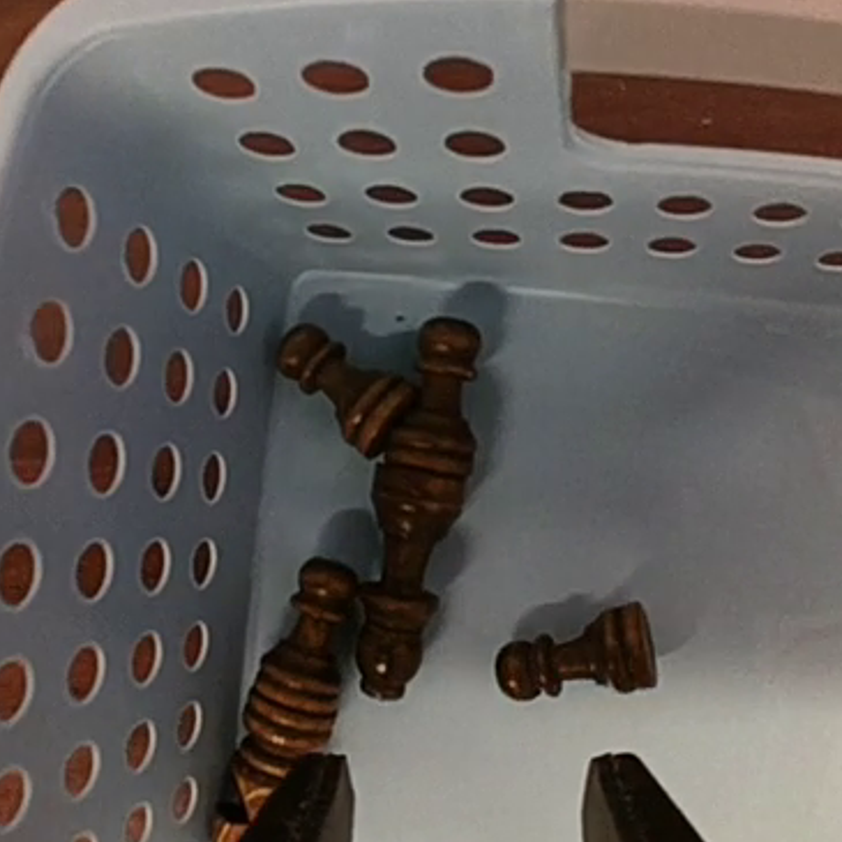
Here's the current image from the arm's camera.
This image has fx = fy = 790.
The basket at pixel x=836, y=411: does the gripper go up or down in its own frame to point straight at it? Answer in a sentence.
To aim directly at the basket at pixel x=836, y=411, the end effector must shift, in its own frame, up.
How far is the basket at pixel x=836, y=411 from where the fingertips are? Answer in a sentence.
Measured from the fingertips, the basket at pixel x=836, y=411 is 9.6 cm away.
